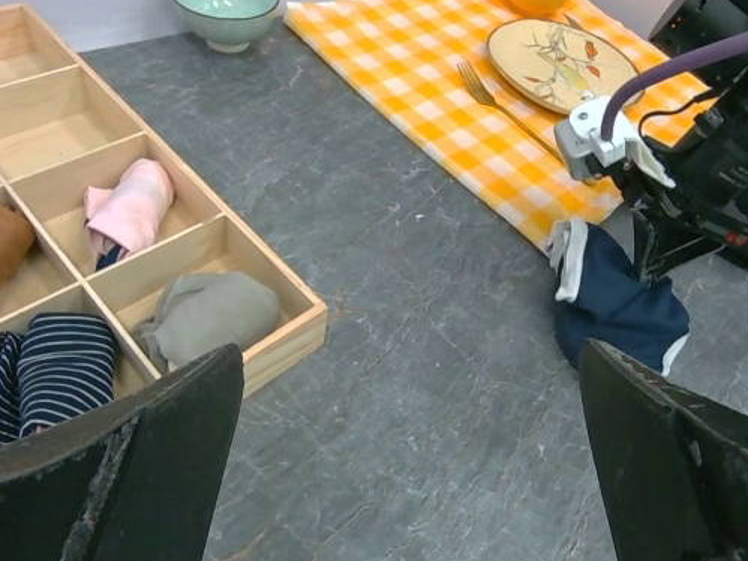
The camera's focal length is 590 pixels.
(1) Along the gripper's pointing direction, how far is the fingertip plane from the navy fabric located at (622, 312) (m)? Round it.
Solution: 0.20 meters
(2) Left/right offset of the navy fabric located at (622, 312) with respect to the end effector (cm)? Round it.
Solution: right by 17 centimeters
